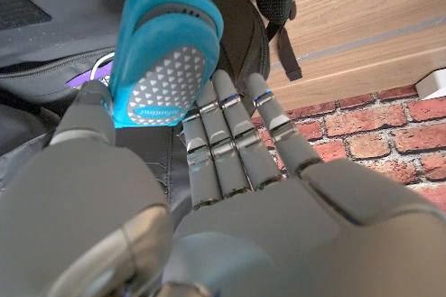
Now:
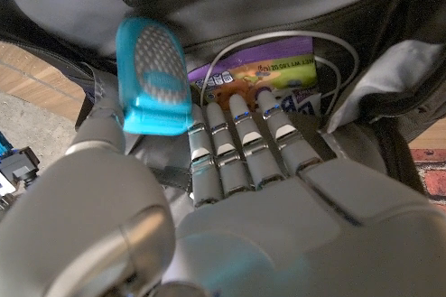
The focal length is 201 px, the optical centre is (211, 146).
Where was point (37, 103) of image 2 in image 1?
out of view
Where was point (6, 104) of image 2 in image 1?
out of view
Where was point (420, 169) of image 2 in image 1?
hidden
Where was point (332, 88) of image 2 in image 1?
hidden
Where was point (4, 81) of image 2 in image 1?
out of view
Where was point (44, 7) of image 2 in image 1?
out of view
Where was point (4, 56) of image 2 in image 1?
out of view
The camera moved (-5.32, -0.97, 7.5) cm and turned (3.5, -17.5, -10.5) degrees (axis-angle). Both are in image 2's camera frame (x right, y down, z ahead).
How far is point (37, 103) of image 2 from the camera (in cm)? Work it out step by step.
Same point in image 1: out of view, so can't triangulate
Depth by eye ~ 66.8 cm
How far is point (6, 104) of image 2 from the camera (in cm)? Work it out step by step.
Same point in image 1: out of view, so can't triangulate
Depth by eye ~ 63.0 cm
